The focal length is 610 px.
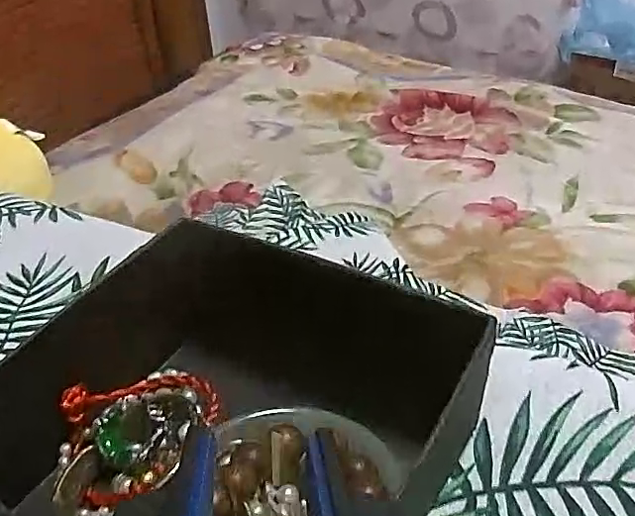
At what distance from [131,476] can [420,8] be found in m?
1.986

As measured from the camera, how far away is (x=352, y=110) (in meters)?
1.143

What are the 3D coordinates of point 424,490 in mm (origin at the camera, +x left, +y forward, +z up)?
(-30, 157, -63)

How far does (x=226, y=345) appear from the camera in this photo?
24.3 cm

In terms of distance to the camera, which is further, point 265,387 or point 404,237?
point 404,237

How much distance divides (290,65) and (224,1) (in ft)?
3.599

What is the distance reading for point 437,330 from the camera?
0.609 ft

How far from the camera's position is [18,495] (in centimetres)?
18.9

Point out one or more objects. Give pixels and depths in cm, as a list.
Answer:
- black open box (323, 302): 20.7 cm

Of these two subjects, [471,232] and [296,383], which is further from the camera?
[471,232]

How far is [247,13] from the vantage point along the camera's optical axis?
7.175ft

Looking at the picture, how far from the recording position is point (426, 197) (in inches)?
34.62

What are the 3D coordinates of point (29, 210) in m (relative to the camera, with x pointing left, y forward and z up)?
(0.183, 0.360, 0.033)

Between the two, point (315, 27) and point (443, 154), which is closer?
point (443, 154)

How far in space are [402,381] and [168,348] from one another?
0.100 metres

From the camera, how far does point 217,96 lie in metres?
1.129

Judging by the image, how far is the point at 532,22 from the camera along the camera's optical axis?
1770mm

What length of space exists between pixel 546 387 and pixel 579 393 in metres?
0.013
